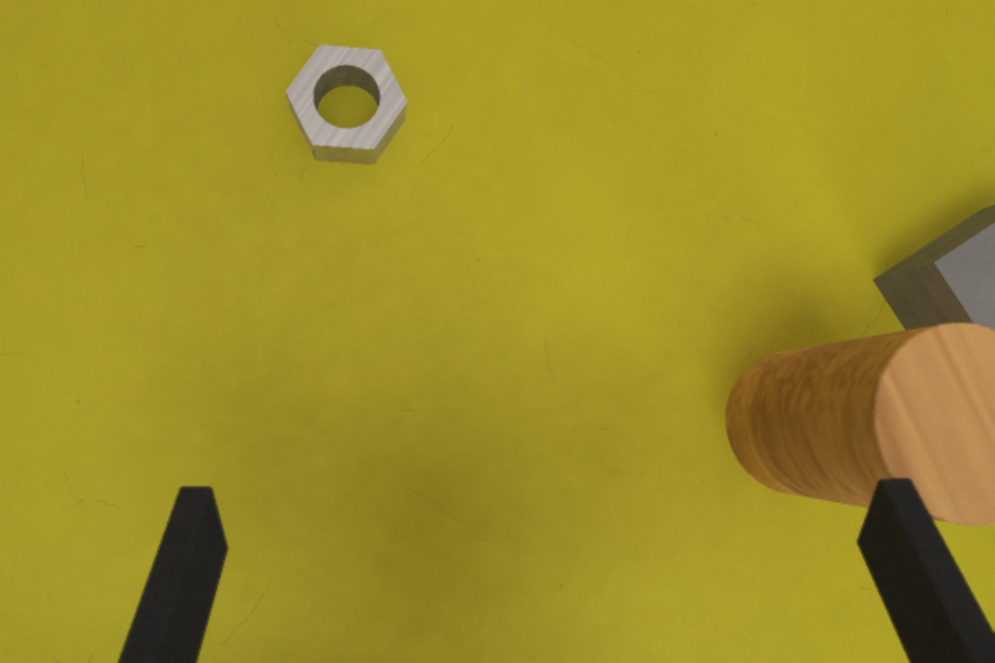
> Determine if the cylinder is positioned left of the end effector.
No
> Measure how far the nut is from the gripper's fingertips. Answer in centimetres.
Roughly 17.6 cm
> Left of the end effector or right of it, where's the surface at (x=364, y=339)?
Left
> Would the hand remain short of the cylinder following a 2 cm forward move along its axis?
Yes
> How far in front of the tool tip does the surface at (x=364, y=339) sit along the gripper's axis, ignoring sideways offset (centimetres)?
Roughly 11.8 cm
